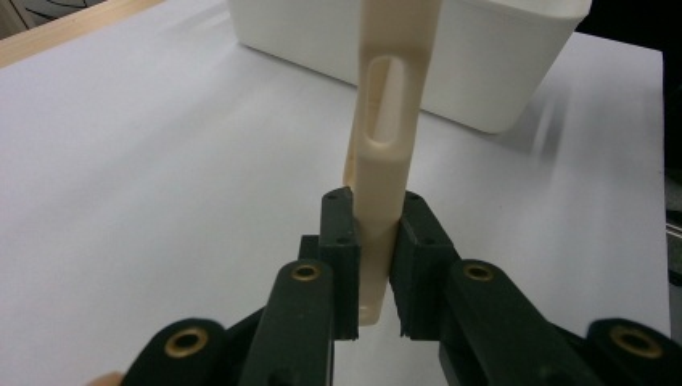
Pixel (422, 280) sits 7.8 cm from the camera.
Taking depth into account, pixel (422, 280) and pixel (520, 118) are 26.9 cm apart.
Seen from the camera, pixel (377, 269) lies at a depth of 9.8 cm.
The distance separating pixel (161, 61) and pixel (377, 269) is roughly 31.7 cm.
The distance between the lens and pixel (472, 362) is 6.4 cm.
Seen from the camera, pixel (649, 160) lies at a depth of 27.4 cm.
